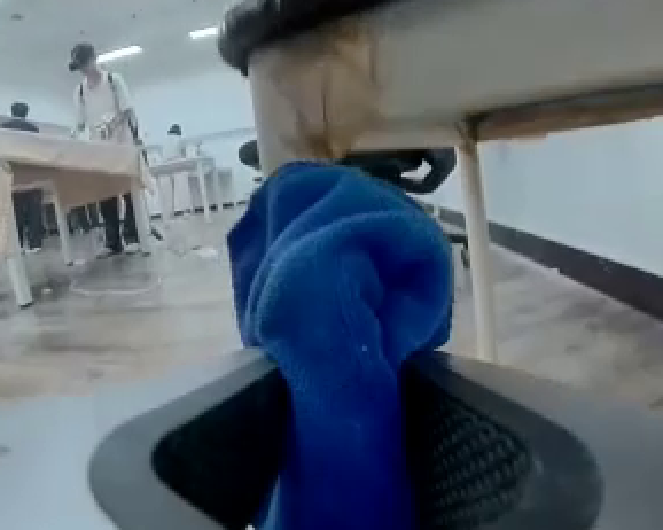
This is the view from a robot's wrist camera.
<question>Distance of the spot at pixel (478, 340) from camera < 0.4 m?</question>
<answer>No.</answer>
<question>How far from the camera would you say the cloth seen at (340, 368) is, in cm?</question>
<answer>9.5 cm.</answer>
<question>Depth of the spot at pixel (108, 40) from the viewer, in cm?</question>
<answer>440.4 cm.</answer>
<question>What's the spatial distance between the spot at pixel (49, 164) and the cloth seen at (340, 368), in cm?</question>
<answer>200.3 cm.</answer>
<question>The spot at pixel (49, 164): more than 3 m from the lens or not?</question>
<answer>No.</answer>
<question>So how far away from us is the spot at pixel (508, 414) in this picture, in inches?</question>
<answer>2.8 in.</answer>
